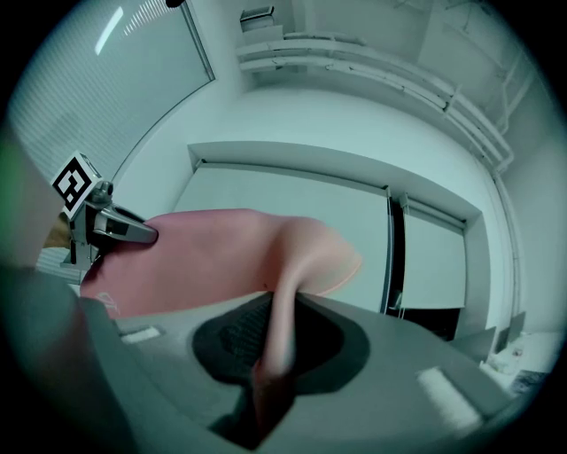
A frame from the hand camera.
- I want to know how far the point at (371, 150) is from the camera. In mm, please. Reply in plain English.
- The camera sees the point at (371, 150) at a depth of 574 mm.
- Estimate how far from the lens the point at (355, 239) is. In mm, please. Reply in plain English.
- The camera sees the point at (355, 239) at a depth of 583 mm.
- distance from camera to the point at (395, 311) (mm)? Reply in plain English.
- Measured from the camera, the point at (395, 311) is 482 mm away.
